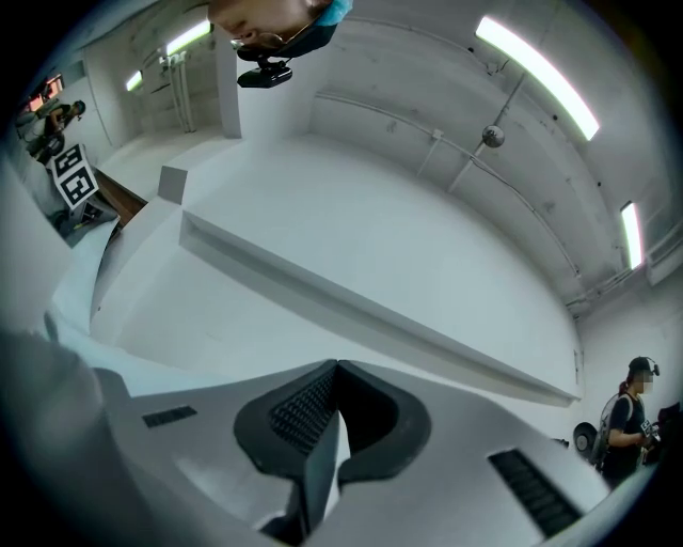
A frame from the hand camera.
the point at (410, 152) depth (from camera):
131.4 cm.
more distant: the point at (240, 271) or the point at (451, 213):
The point at (451, 213).
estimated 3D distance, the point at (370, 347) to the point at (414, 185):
139.3 cm.
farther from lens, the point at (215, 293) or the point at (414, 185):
The point at (414, 185).
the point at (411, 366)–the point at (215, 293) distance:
101.8 cm.
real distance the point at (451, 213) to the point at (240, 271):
162.4 cm.
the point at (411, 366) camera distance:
68.3 cm.
